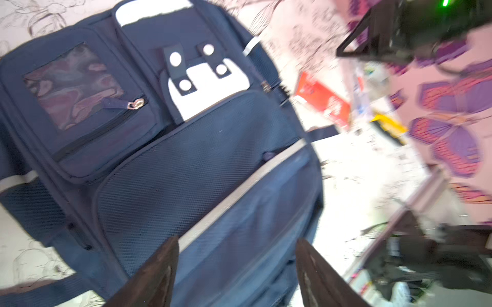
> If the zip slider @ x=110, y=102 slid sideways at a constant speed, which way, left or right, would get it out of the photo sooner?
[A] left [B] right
A
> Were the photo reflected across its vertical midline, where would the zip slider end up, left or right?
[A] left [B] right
B
